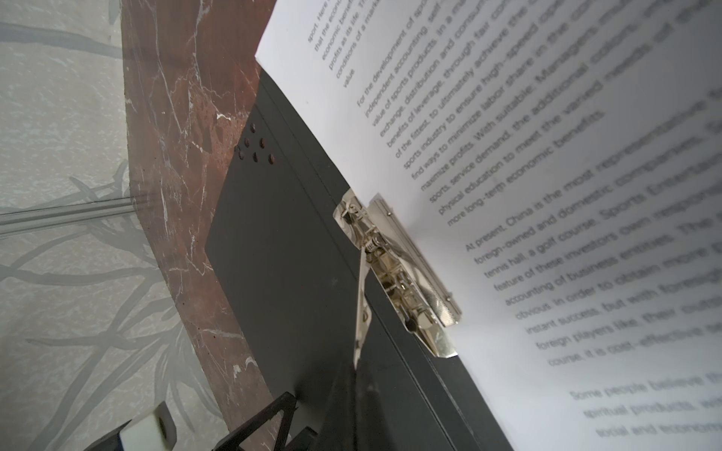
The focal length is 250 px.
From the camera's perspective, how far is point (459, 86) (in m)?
0.10

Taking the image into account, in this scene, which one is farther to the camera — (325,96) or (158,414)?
(158,414)

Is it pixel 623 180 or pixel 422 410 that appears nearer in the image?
pixel 623 180

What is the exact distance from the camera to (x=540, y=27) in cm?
8.0

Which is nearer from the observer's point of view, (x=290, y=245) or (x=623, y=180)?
(x=623, y=180)

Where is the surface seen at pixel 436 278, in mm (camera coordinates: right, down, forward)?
(41, 23, 123)

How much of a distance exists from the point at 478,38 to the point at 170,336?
0.77 m

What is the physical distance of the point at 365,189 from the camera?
0.14 m

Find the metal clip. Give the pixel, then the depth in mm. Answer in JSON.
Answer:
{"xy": [410, 269], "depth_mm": 127}

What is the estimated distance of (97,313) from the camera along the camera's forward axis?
55.7cm

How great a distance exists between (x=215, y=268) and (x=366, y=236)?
0.27 m

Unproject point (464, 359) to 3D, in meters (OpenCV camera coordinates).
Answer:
(0.055, 0.060, 0.124)

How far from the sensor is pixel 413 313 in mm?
132

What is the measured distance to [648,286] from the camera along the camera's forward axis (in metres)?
0.08

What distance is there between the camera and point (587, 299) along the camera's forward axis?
8.8 cm

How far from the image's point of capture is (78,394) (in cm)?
49.1

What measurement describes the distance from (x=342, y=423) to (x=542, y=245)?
0.09 m

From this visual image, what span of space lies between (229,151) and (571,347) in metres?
0.27
